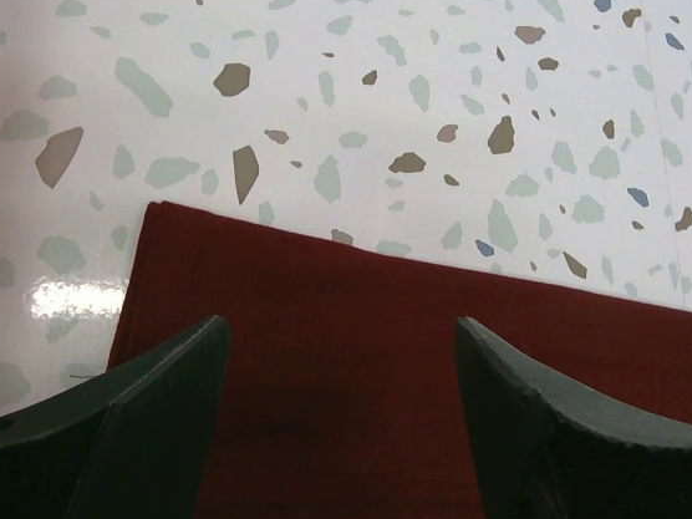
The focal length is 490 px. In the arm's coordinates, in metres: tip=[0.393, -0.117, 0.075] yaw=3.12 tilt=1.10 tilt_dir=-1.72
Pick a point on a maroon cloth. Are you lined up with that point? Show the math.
Maroon cloth: pixel (340, 443)
Going straight down, the gripper lands at: (308, 338)
Error right in the picture ≈ 0.015 m
Error up in the picture ≈ -0.043 m
Picture right, in the arm's axes = (cos(yaw), sin(yaw)) = (cos(3.12), sin(3.12)) = (-1.000, 0.022)
Picture up, in the arm's axes = (-sin(yaw), cos(yaw)) = (-0.022, -1.000)
Move = error right × picture right + error up × picture up = 0.015 × (-1.000, 0.022) + (-0.043) × (-0.022, -1.000) = (-0.014, 0.043) m
Goal = tip + move = (0.393, -0.117) + (-0.014, 0.043) = (0.379, -0.074) m
Length of the move = √((-0.014)² + 0.043²) = 0.045 m
Lined up (within 0.02 m)? 0.045 ≥ 0.02, so no
